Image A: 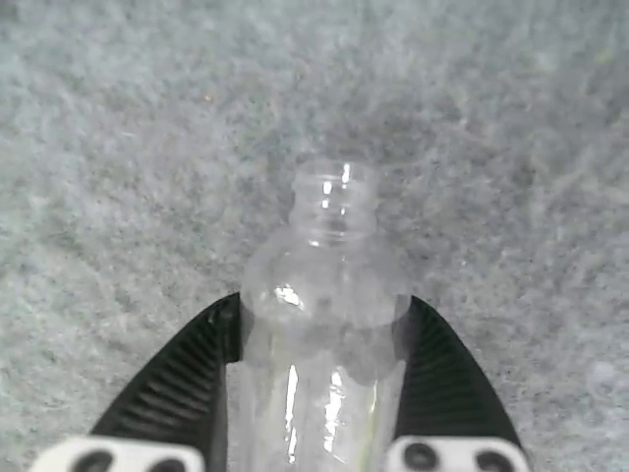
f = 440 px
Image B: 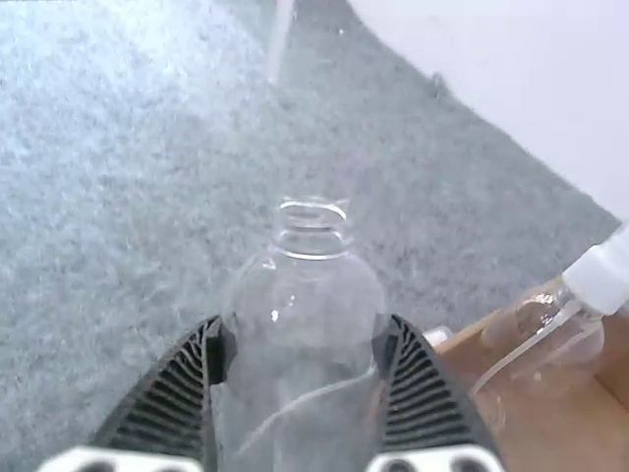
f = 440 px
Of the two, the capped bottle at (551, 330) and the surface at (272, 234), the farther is the surface at (272, 234).
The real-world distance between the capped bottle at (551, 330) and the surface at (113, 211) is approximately twenty-nine centimetres.
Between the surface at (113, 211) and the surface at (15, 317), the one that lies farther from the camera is the surface at (113, 211).
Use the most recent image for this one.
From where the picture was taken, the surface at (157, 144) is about thirty-eight centimetres away.
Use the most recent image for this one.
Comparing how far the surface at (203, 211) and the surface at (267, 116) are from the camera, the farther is the surface at (267, 116).
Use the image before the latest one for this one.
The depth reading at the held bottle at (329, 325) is twelve centimetres.
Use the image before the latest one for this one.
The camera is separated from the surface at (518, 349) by fourteen centimetres.
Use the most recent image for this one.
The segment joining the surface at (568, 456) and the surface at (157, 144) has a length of thirty-eight centimetres.
